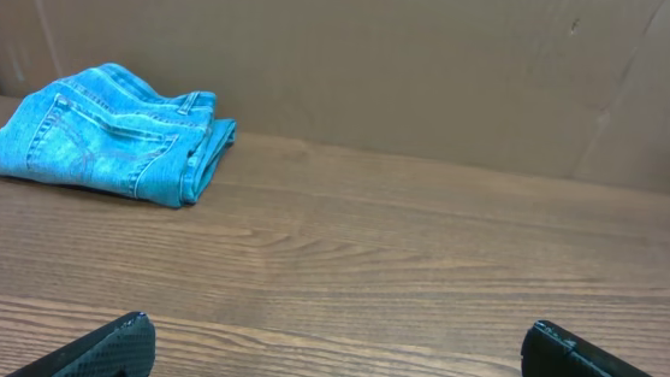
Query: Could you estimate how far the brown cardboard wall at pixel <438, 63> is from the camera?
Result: about 54.7 cm
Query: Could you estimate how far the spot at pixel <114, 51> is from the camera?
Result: about 57.2 cm
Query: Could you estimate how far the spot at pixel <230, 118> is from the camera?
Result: about 61.3 cm
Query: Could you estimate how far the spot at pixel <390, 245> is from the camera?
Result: about 41.1 cm
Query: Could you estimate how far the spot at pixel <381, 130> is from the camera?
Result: about 60.5 cm
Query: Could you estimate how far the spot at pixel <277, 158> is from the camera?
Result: about 55.3 cm
